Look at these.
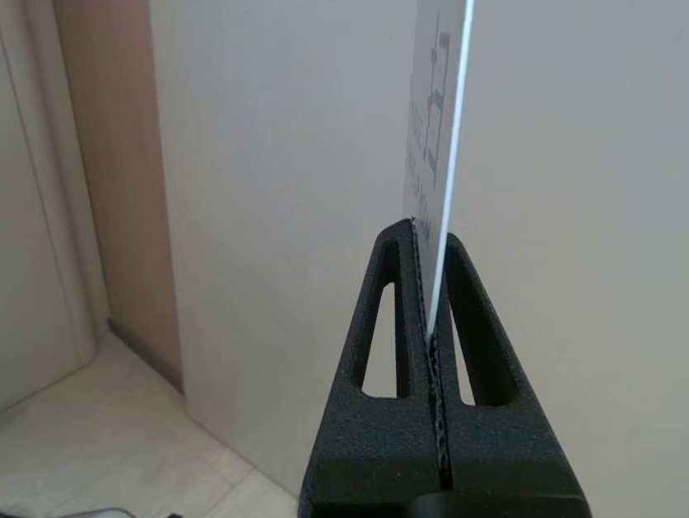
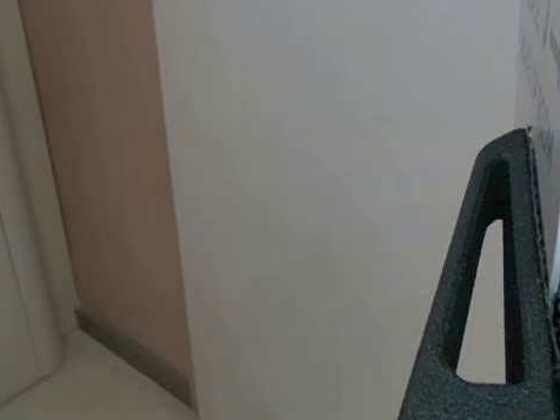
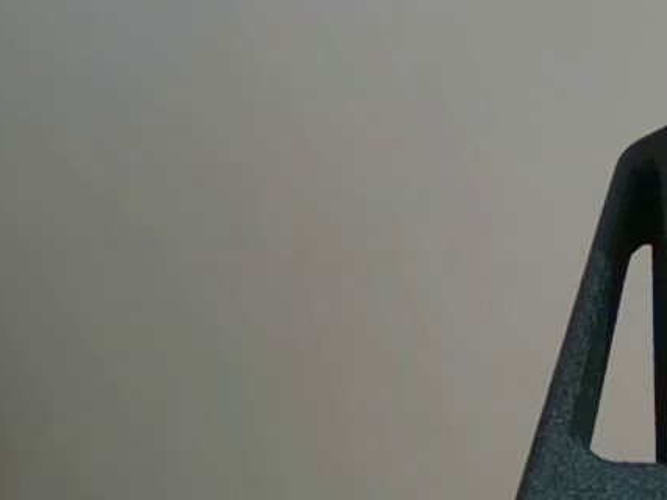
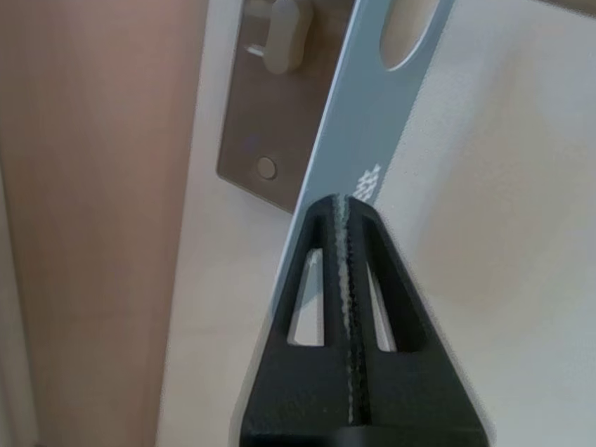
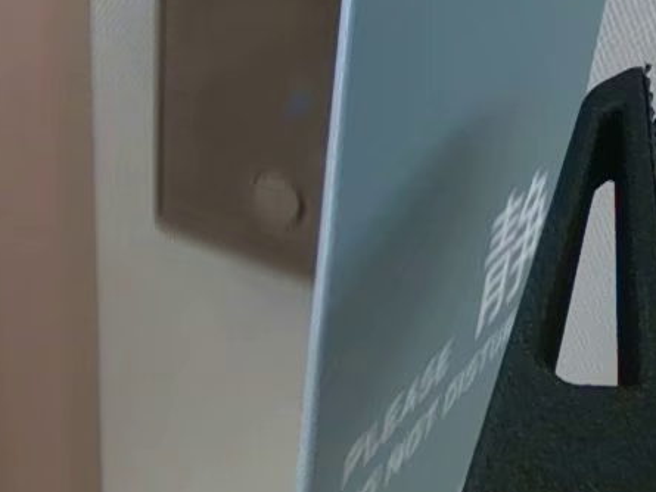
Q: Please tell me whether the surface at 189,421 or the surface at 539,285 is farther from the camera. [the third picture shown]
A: surface at 189,421
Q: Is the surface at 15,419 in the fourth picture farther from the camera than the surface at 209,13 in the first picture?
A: yep
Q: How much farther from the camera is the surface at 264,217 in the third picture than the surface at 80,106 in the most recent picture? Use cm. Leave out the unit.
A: 36.1
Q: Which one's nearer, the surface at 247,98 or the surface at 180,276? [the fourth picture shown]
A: surface at 247,98
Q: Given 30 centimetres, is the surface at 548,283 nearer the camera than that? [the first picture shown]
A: nope
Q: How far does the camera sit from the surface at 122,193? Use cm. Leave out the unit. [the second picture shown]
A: 109.0
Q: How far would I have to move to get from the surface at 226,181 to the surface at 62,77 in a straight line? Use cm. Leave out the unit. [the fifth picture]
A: 10.6
